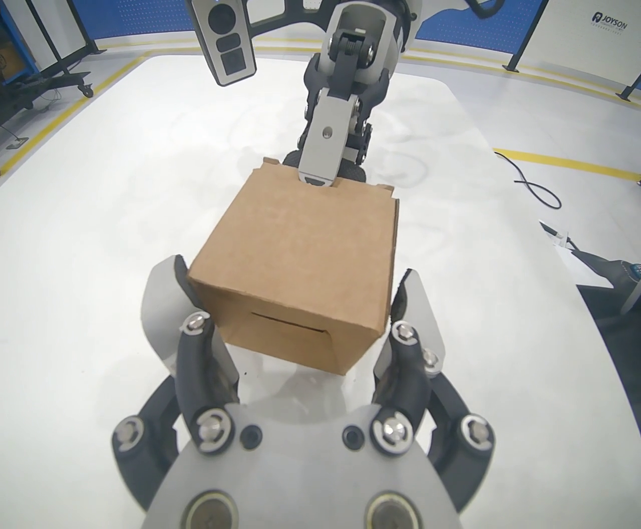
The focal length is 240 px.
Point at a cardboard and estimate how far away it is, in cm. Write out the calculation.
Location: (292, 272)
Opposite edges: (205, 243), (390, 286)
Size in pixels = sqrt((390 - 205)^2 + (286 - 243)^2) = 190 px
Real size: about 7.9 cm
Depth = focal length * real size / size in pixels = 240 * 7.9 / 190 = 10.0 cm
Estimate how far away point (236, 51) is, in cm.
16.1
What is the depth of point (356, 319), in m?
0.09
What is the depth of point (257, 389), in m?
0.14
